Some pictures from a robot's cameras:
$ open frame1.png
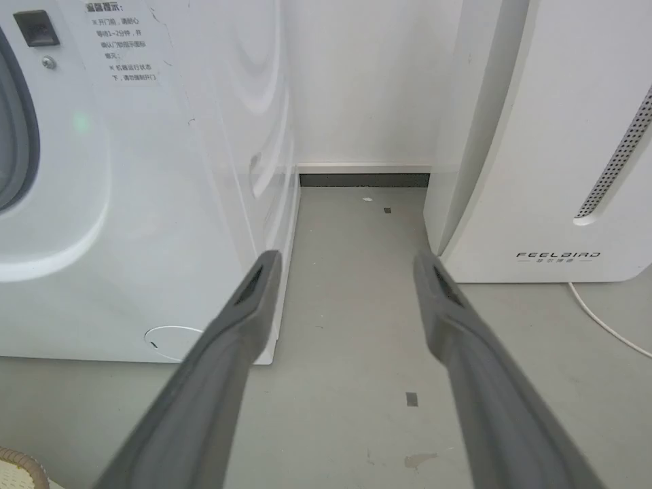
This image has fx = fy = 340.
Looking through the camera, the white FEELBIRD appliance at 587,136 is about 39.0 cm away.
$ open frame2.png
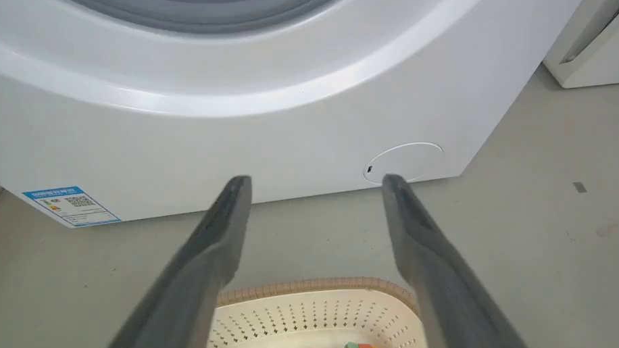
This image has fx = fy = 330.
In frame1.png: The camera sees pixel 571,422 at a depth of 46.1 cm.
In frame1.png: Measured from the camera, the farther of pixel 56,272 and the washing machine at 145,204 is pixel 56,272.
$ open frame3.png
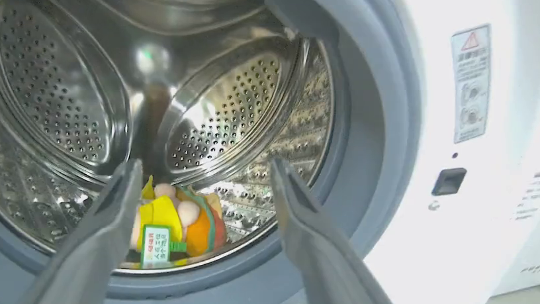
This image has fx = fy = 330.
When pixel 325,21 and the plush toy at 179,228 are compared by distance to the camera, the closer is pixel 325,21.
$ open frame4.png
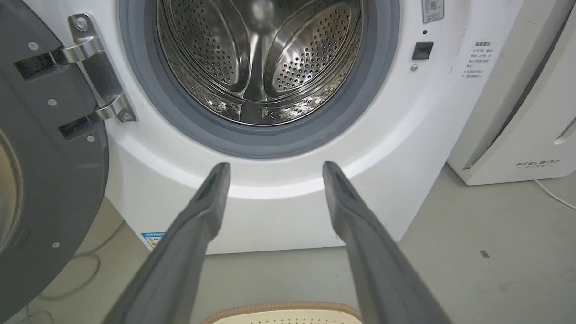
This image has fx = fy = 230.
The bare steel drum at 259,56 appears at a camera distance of 65.5 cm.
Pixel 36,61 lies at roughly 21.6 cm from the camera.
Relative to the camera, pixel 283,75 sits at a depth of 70.0 cm.
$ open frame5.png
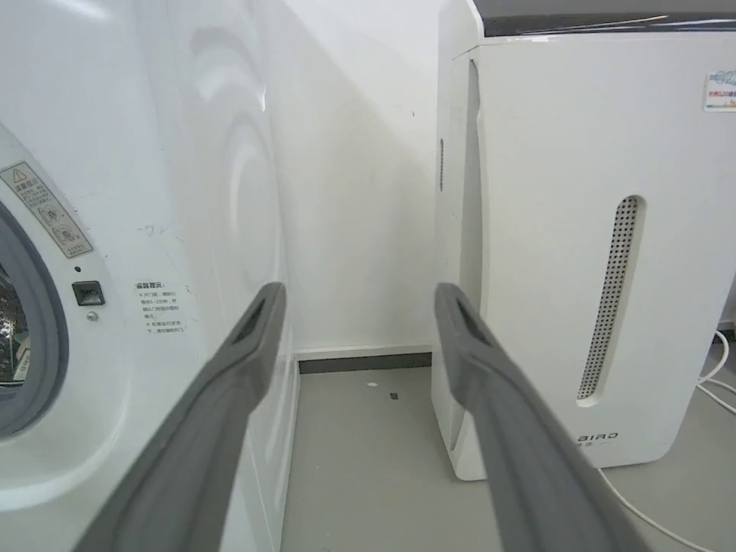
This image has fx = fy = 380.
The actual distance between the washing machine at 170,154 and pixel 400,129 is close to 56.4 cm.
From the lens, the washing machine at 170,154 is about 26.5 cm away.
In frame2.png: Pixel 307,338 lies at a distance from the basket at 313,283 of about 14.7 cm.
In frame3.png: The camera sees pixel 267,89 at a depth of 60.5 cm.
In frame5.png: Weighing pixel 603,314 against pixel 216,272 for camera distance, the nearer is pixel 216,272.
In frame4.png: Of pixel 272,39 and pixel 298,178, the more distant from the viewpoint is pixel 272,39.
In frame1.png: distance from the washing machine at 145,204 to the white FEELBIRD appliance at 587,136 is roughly 49.7 cm
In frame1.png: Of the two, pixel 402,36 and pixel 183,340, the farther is pixel 402,36.
